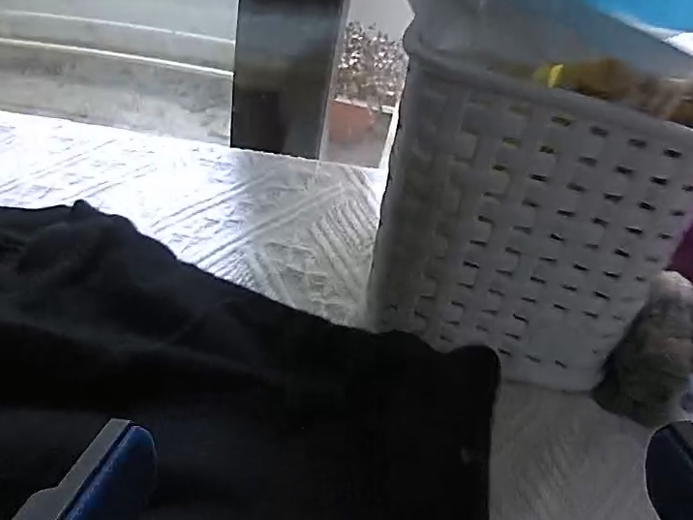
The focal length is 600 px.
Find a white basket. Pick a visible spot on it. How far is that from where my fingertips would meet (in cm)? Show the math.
Where the fingertips would meet: at (403, 424), depth ≈ 12.9 cm
White basket: at (532, 212), depth ≈ 16.8 cm
Ahead = object depth - fingertip depth = 16.8 - 12.9 = 3.9 cm
Right of the fingertips ≈ 3.7 cm
Down from the fingertips ≈ -5.0 cm
Distance = sqrt(ahead^2 + right^2 + down^2) = sqrt(3.9^2 + 3.7^2 + (-5.0)^2) = 7.3 cm
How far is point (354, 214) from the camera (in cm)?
27.3
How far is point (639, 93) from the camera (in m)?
0.137
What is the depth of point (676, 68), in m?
0.124
